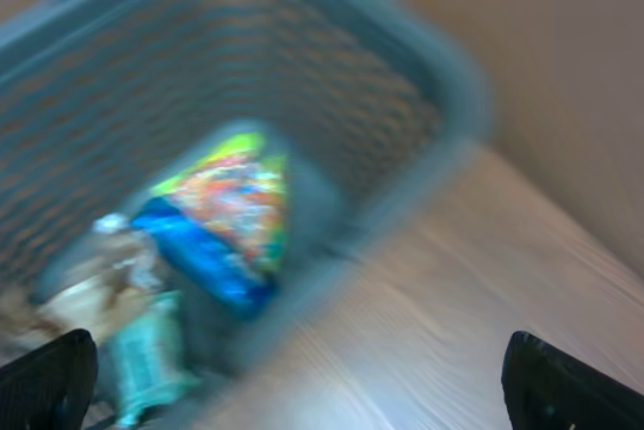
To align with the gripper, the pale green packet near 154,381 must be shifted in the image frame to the right.
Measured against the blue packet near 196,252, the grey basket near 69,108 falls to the left in the image.
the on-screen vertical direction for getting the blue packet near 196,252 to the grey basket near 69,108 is up
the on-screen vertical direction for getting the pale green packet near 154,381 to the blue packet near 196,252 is up
